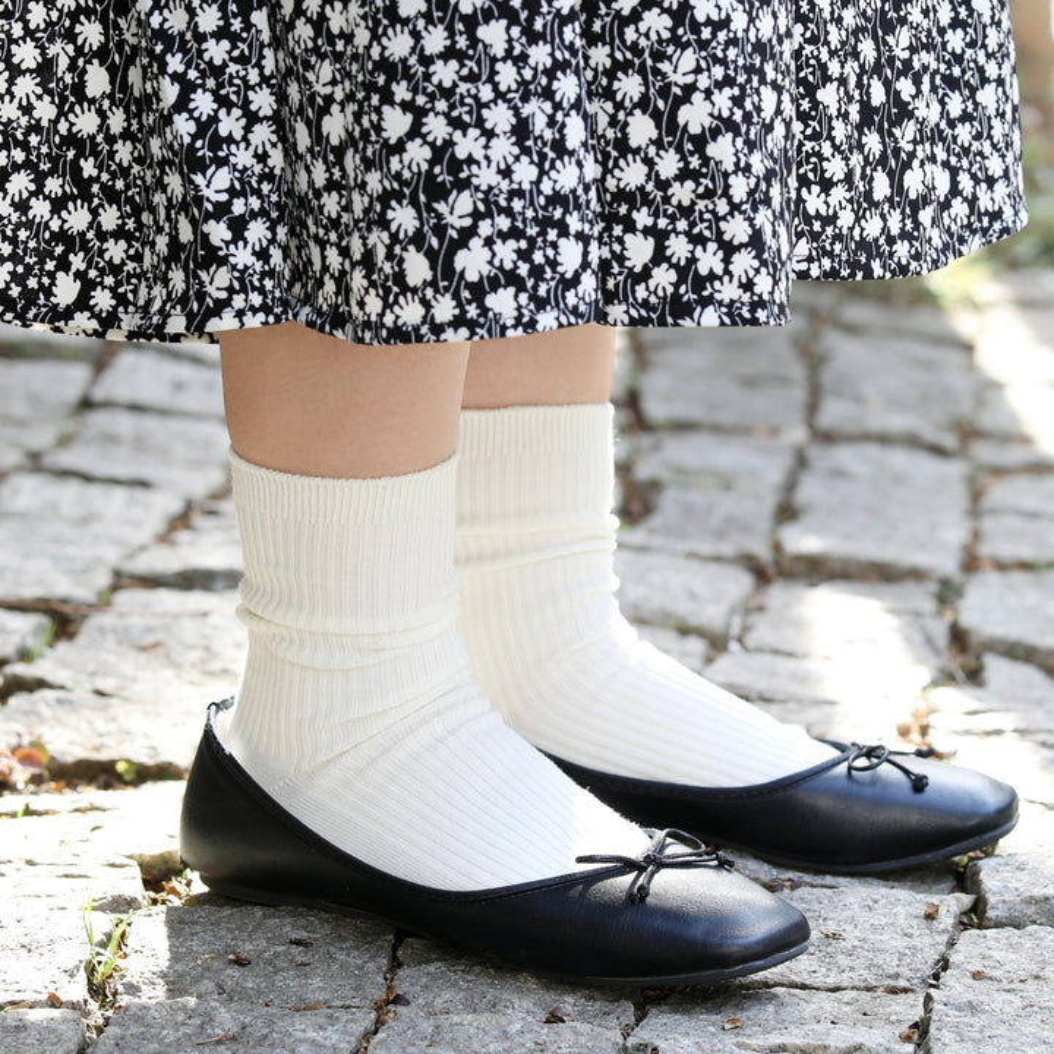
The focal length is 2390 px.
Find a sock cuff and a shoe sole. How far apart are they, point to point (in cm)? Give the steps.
Sock cuff: at (343, 495), depth ≈ 86.2 cm
Shoe sole: at (416, 933), depth ≈ 88.8 cm
Offset in the image plane ≈ 16.4 cm
Depth offset = 88.8 - 86.2 = 2.6 cm
Straight-line distance = sqrt(offset in the image plane^2 + depth offset^2) = sqrt(16.4^2 + 2.6^2) = 16.6 cm
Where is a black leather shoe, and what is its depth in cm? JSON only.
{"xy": [501, 924], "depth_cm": 86.3}
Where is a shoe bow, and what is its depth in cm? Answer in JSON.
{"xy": [660, 860], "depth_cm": 87.0}
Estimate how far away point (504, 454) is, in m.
0.971
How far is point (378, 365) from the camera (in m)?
0.846
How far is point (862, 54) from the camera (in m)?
0.890
